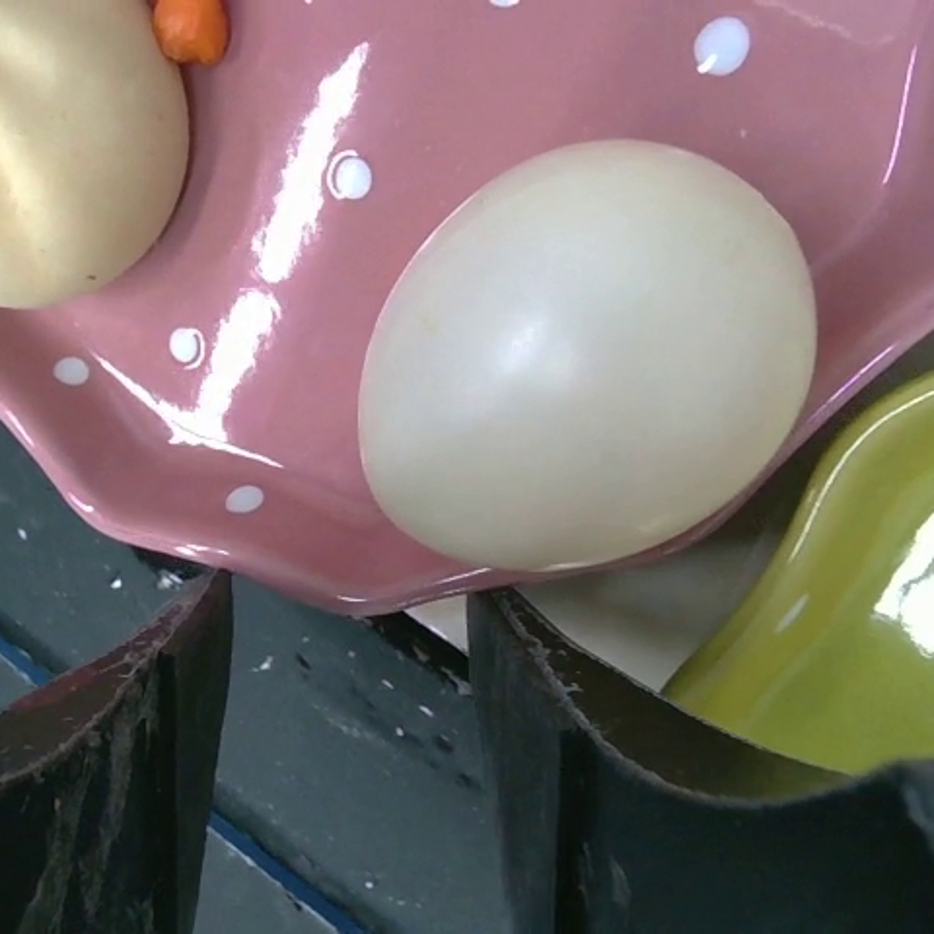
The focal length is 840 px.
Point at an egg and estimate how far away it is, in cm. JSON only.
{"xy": [586, 353], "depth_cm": 8.8}
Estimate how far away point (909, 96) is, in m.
0.105
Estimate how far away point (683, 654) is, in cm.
13.8
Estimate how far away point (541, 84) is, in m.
0.121
